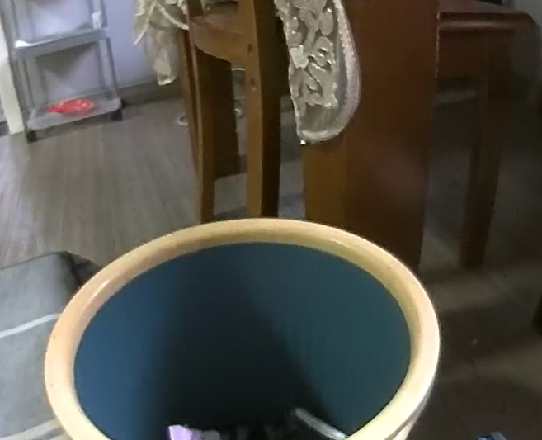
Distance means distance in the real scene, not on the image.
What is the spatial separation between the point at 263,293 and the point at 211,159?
0.51 meters

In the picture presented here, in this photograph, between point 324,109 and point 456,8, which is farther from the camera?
point 456,8

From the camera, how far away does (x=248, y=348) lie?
476 millimetres

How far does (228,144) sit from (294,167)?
180 mm

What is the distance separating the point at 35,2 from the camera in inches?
59.95

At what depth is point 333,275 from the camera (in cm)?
41.1

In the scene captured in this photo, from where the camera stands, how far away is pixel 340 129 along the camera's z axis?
42.8cm

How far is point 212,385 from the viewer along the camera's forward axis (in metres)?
0.48

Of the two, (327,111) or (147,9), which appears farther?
(147,9)

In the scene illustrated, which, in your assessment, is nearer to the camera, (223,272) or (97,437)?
(97,437)

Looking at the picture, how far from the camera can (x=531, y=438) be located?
505 millimetres

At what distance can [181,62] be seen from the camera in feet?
3.52

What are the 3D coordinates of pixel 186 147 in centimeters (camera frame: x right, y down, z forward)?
(-22.9, -20.1, 136.7)

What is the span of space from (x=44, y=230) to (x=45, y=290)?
668 millimetres

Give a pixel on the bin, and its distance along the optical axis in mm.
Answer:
(421, 337), 303 mm

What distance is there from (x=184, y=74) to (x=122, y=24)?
2.420 feet

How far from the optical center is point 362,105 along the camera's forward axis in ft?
1.37

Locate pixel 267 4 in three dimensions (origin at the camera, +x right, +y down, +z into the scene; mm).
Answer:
(-3, -229, 505)
